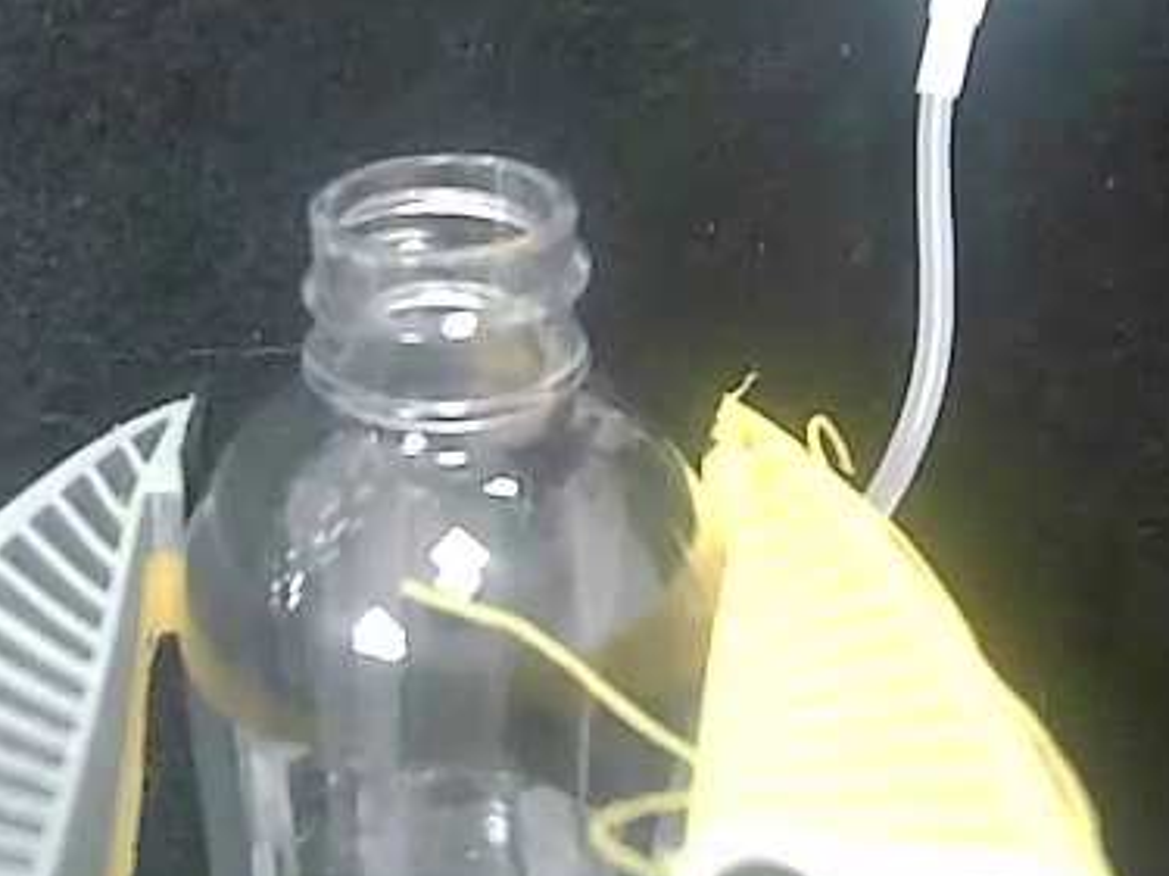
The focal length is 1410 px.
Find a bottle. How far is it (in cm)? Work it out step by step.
Location: (400, 774)
Edge pixels: (188, 586), (668, 586)
Apparent span = 668 - 188 = 480 px
True span ≈ 3.8 cm
Depth = focal length * true span / apparent span = 1410 * 3.8 / 480 = 11.2 cm
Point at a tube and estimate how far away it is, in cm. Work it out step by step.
Location: (908, 447)
Edge pixels: (899, 502), (953, 100)
Apparent span = sqrt((953 - 899)^2 + (502 - 100)^2) = 406 px
True span ≈ 4.5 cm
Depth = focal length * true span / apparent span = 1410 * 4.5 / 406 = 15.6 cm
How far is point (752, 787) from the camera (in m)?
0.089
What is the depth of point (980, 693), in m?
0.093
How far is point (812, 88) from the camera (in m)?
0.156
